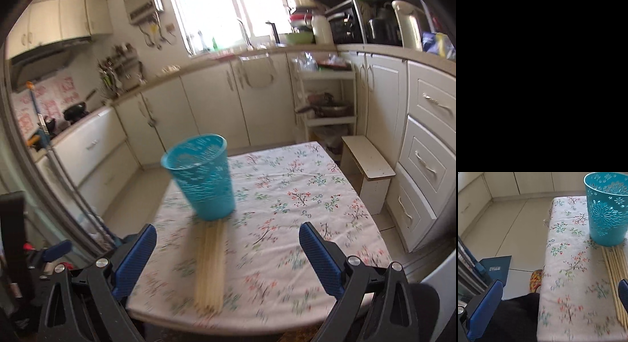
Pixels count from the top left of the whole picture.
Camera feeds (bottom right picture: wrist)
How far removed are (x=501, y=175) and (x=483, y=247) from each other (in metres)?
0.738

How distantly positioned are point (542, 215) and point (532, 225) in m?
0.143

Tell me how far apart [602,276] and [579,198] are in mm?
326

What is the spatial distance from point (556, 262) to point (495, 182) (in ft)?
4.453

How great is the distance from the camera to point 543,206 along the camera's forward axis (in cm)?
127.5

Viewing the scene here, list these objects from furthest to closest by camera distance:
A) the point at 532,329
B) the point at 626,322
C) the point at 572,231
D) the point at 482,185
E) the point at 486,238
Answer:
the point at 482,185 > the point at 486,238 > the point at 572,231 > the point at 532,329 > the point at 626,322

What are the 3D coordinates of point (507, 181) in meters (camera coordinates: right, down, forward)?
(-0.385, -0.741, 1.281)

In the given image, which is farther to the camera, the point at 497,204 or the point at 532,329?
the point at 497,204

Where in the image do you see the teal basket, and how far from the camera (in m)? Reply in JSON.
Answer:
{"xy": [612, 209], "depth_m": 0.248}

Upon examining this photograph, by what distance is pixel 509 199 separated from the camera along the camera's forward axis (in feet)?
4.804

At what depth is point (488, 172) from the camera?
3.999ft

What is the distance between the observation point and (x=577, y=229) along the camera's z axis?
1.317 feet

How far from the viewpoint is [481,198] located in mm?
1342

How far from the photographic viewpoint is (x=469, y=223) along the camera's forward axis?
4.084 feet

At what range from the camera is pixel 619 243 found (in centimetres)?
33.6

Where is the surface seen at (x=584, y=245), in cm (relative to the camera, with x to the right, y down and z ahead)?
(10.7, -2.9, 36.2)

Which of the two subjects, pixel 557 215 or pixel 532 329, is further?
pixel 557 215

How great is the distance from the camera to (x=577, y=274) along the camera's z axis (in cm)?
31.5

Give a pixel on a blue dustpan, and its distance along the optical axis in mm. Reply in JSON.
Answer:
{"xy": [495, 268], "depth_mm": 927}
